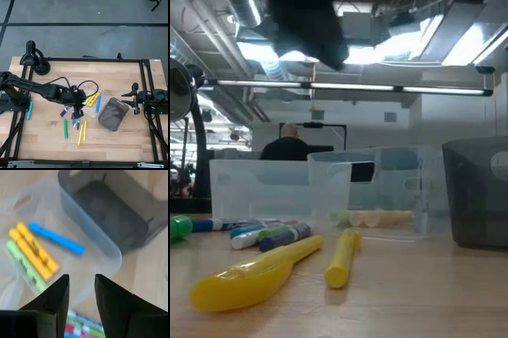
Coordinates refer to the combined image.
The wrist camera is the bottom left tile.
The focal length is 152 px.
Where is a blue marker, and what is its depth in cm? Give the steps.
Location: (56, 238)
Opposite edges: (29, 224), (83, 252)
Apparent span = √((83 − 29)² + (252 − 224)²) = 61 px
Actual span ≈ 12.1 cm
Depth = focal length × actual span / apparent span = 152 × 12.1 / 61 = 30.2 cm
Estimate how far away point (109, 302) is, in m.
0.08
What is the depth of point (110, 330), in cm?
7.6
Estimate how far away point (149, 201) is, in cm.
30.3
